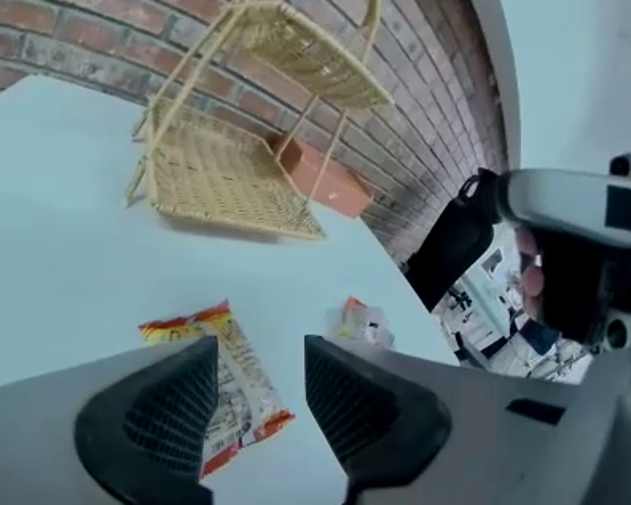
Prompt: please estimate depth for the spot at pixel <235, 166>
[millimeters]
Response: 351

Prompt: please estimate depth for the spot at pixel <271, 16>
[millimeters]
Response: 118

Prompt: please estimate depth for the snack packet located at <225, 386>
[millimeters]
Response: 130

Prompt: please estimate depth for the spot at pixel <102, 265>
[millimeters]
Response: 142

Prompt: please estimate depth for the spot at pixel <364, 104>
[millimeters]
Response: 225

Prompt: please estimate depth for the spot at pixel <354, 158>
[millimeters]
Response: 726

